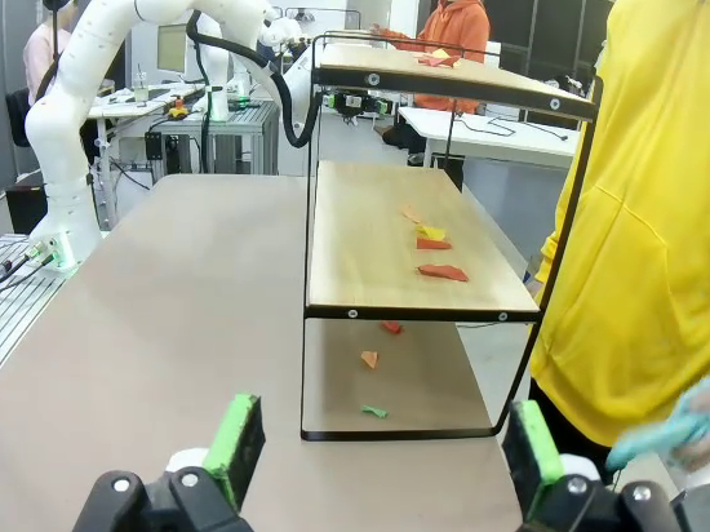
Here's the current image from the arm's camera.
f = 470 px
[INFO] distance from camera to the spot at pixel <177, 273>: 0.759 metres.
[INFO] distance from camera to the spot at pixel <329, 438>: 0.433 metres.
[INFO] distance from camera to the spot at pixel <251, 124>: 2.115 metres.
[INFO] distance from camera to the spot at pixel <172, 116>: 2.122 metres.
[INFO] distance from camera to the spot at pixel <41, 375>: 0.524 metres.
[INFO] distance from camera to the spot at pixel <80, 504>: 0.356 metres.
